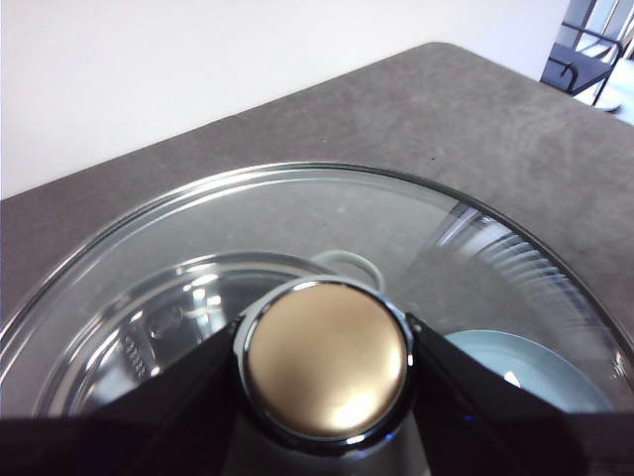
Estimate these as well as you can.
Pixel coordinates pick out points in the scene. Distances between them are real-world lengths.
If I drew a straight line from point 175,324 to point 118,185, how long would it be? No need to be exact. Looks like 52 cm.
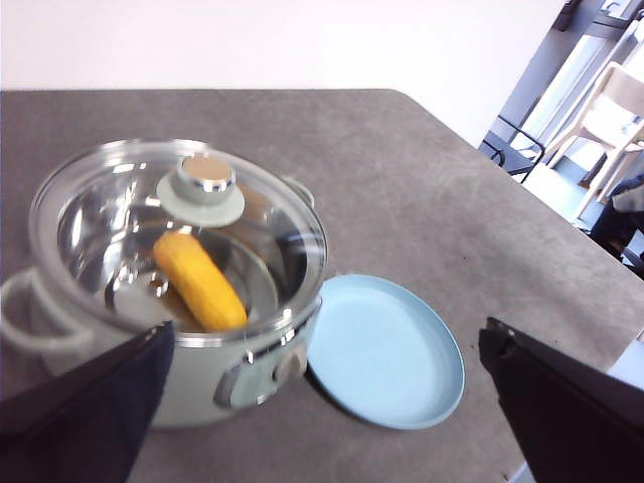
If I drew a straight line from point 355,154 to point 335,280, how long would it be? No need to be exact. Looks like 38 cm.
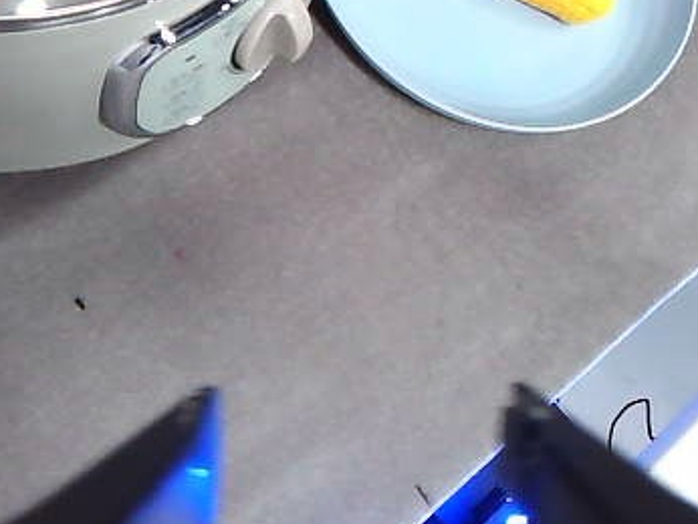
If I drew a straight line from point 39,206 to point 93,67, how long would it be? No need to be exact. Looks like 11 cm.
